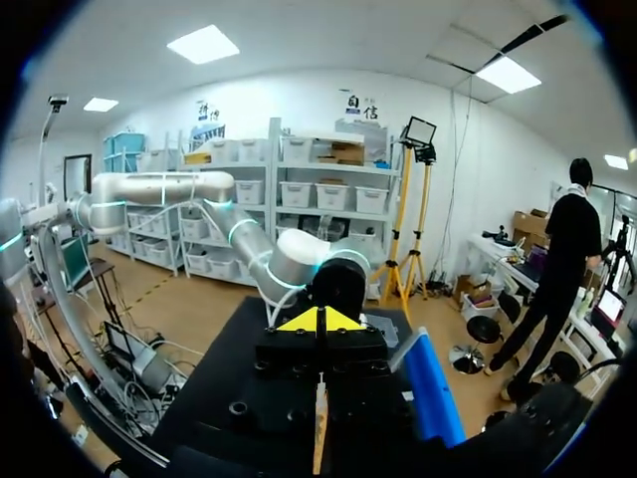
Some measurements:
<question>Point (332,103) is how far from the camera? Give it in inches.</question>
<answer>81.2 inches</answer>
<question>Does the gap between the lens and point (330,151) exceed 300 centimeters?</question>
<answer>no</answer>
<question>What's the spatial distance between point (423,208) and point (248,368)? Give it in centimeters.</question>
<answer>191.6 centimeters</answer>
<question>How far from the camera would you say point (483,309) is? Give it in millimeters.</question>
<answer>1523 millimeters</answer>
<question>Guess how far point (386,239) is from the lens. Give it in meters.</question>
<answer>2.241 meters</answer>
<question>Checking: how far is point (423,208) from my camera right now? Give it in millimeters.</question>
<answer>1855 millimeters</answer>
